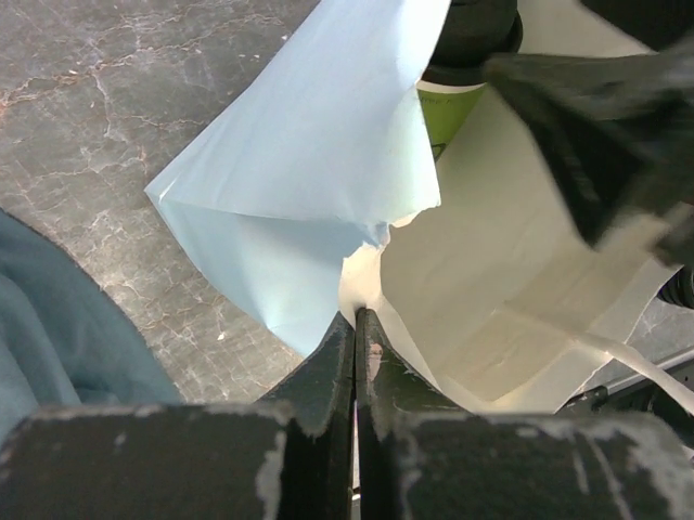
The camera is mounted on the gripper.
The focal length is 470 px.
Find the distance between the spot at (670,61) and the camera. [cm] Maybe 10.1 cm.
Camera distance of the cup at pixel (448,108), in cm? It's about 25.9 cm away.
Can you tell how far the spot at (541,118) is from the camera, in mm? Maybe 156 mm.
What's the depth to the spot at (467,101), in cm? About 26.2 cm.
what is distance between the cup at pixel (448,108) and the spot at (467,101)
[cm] ~1.3 cm
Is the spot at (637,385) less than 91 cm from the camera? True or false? True
